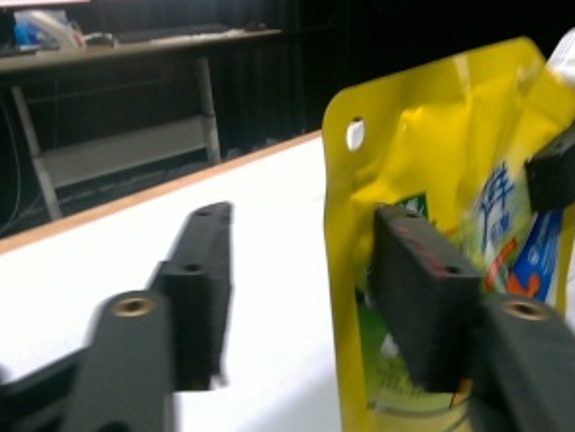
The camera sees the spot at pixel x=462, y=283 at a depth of 7.5 centimetres.
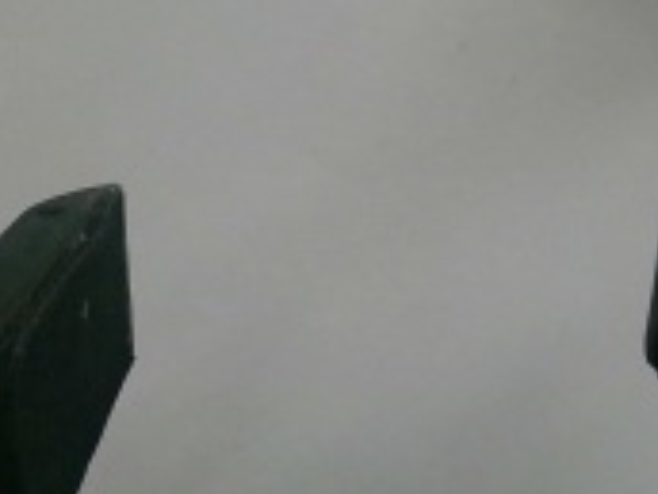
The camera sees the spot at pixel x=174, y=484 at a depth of 17.1 centimetres.
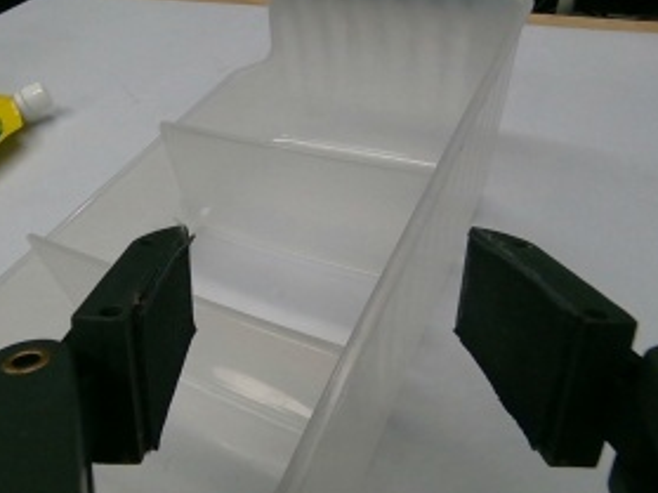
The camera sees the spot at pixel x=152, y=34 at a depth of 46.1 centimetres.
